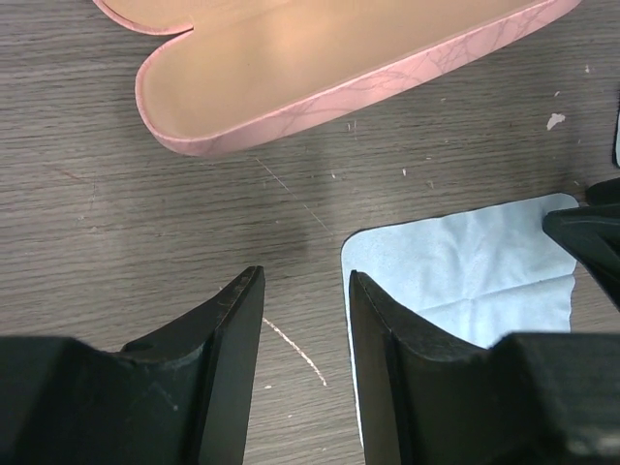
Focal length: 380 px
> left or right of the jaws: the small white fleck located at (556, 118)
right
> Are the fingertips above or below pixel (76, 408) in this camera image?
above
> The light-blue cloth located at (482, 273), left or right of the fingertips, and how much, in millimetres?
95mm to the right
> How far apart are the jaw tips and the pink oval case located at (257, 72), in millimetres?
78mm
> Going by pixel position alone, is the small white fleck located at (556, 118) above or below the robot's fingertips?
above
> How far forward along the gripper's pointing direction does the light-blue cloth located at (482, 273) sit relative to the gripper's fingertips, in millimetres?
31mm
